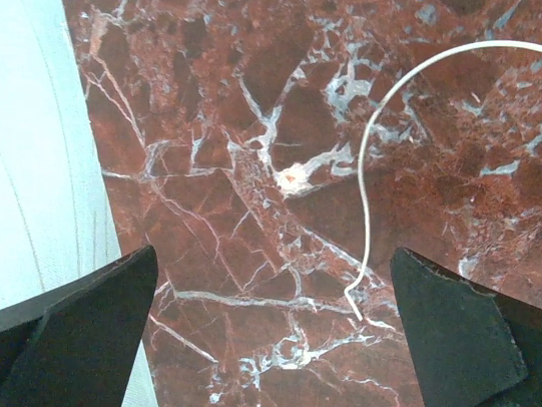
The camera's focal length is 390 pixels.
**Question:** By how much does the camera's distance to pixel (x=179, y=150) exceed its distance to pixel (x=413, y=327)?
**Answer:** Around 0.149 metres deeper.

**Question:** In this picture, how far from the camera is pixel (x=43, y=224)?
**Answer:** Approximately 0.347 metres.

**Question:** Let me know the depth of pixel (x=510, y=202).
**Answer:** I'd say 0.161 metres.

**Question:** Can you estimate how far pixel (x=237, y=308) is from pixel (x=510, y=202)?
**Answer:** Close to 0.176 metres.

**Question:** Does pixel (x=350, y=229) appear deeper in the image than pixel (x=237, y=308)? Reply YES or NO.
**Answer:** NO

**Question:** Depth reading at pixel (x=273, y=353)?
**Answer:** Approximately 0.254 metres.

